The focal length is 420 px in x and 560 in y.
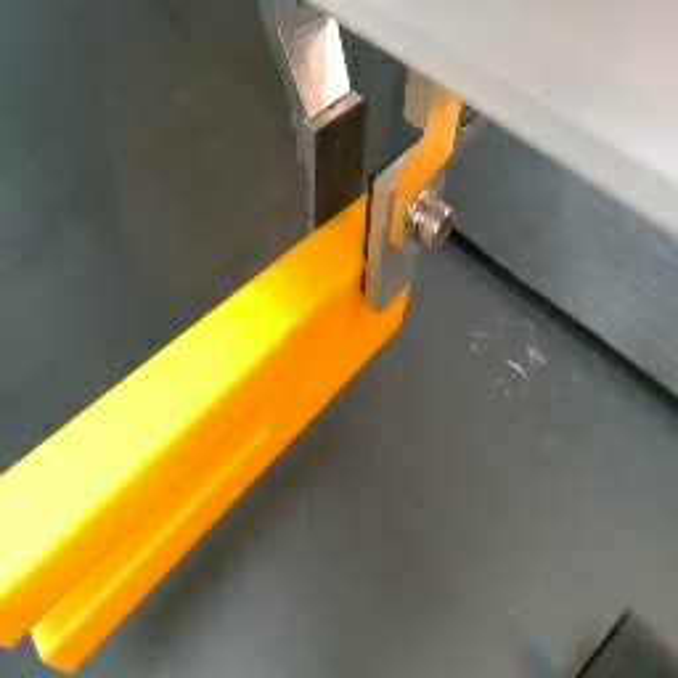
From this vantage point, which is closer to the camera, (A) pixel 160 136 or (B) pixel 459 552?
(B) pixel 459 552

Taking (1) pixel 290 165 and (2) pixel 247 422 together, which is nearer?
(2) pixel 247 422

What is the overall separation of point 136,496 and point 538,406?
20.7 cm

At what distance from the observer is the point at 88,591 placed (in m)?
0.12

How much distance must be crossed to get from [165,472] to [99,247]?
12.4 cm

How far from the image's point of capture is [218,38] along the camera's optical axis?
0.23 metres

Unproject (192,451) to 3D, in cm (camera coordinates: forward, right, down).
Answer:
(12.6, -4.2, 2.5)

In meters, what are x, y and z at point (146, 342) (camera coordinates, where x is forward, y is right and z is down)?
(0.217, -0.097, 0.001)

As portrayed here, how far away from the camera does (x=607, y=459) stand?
0.22 m

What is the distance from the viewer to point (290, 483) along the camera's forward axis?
0.21 meters

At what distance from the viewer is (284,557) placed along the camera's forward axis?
189 mm

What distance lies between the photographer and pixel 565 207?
0.25m

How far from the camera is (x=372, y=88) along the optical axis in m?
0.30

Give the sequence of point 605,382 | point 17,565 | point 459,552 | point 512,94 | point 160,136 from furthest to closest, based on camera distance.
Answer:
point 605,382, point 160,136, point 459,552, point 17,565, point 512,94

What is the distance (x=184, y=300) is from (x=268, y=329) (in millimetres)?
111

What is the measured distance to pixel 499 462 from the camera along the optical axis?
215mm

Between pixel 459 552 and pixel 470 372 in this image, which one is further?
pixel 470 372

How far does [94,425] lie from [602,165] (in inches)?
4.92

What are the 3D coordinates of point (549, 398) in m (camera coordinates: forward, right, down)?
(0.234, 0.124, 0.024)

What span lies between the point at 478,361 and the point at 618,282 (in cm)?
8.7

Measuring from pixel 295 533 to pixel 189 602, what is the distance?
51 millimetres

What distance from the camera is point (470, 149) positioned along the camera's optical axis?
0.28 metres

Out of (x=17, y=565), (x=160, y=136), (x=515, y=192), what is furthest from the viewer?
(x=515, y=192)
